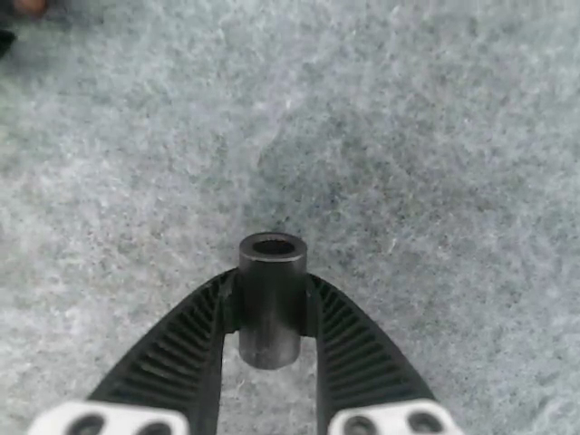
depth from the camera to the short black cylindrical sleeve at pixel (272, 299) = 11.1 centimeters.
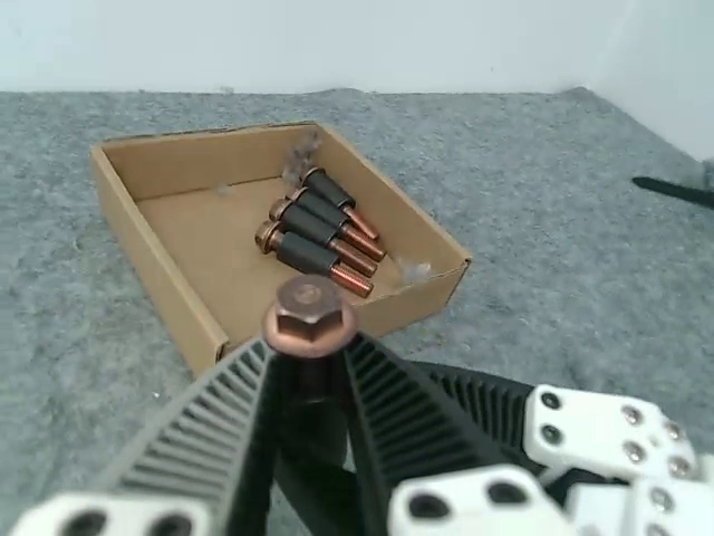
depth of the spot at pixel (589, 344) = 32.6 centimeters.
